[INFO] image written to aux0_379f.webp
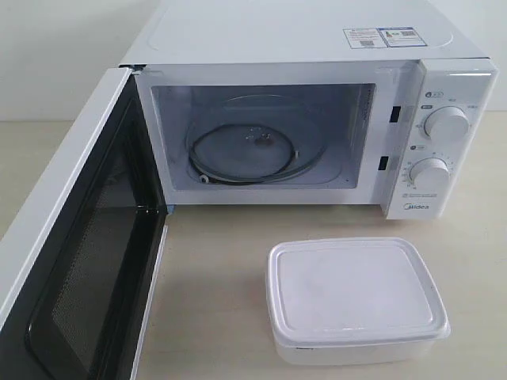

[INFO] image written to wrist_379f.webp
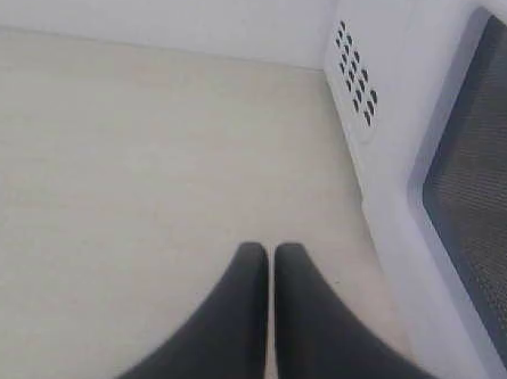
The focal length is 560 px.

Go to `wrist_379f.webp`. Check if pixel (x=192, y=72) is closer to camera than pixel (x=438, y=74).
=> no
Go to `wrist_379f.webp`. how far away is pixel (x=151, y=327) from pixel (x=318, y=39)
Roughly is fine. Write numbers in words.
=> forty-one centimetres
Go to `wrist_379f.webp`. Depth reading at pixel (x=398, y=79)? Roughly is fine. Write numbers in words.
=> thirty-nine centimetres
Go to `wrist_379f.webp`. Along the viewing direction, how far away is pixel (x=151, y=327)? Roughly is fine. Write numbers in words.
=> thirty-four centimetres
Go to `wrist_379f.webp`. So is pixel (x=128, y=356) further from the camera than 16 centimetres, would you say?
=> yes
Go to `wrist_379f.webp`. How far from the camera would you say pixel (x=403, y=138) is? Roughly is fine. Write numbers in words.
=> thirty-eight centimetres
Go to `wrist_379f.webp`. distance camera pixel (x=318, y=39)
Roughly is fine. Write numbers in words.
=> sixty-three centimetres
